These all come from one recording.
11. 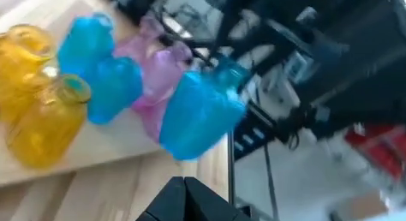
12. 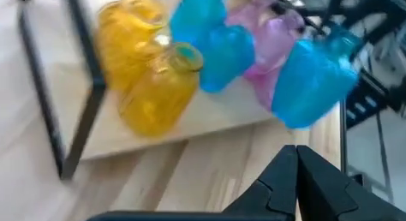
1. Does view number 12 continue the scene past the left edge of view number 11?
yes
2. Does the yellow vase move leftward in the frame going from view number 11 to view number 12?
no
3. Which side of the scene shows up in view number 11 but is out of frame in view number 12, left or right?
right
